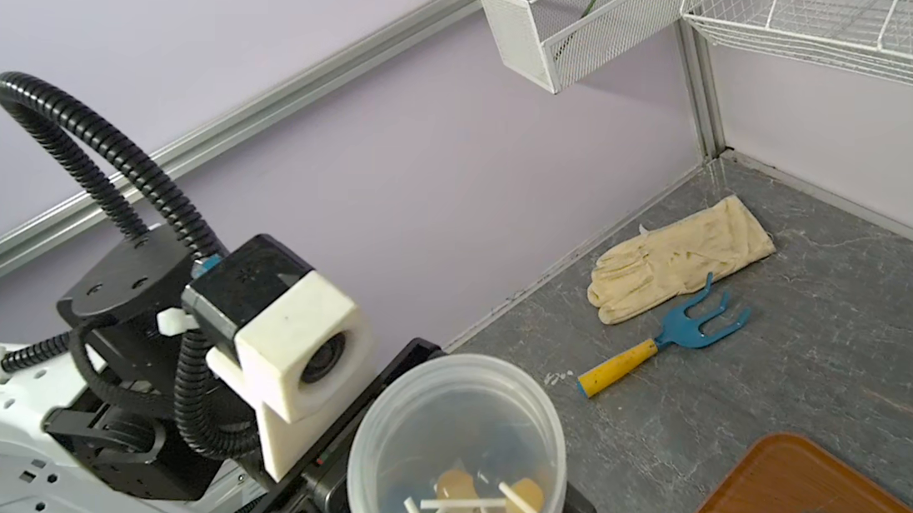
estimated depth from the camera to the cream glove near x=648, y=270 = 763 mm
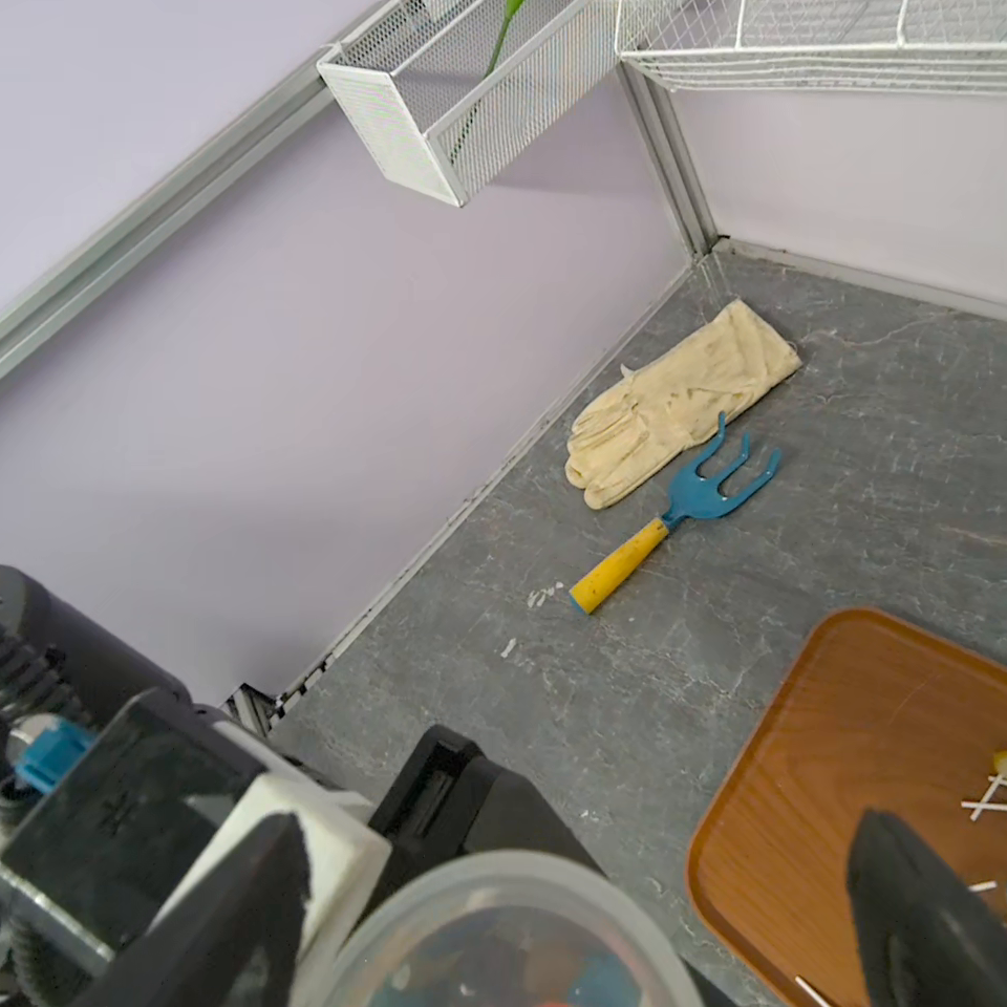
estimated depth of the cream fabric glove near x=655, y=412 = 709 mm
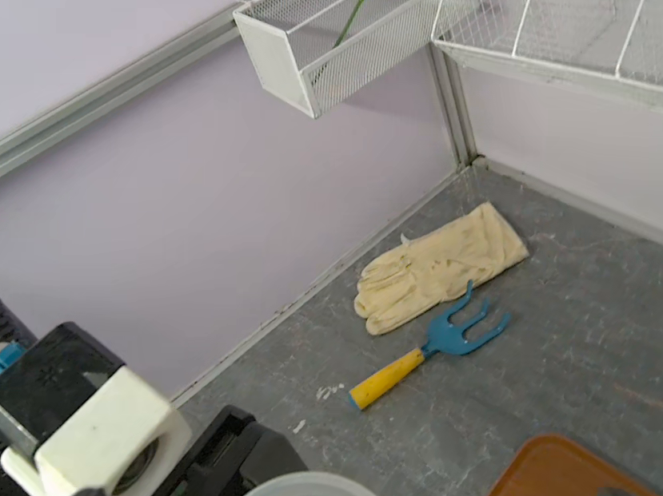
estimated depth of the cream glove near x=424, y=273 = 765 mm
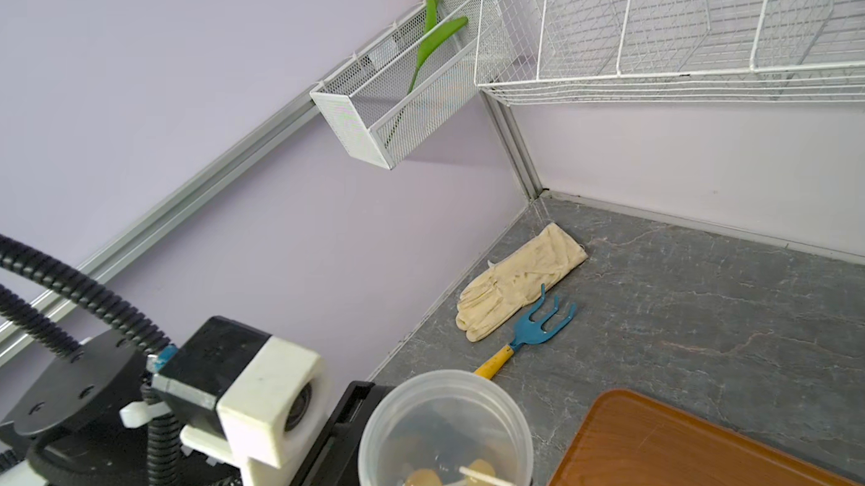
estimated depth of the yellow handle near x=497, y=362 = 629 mm
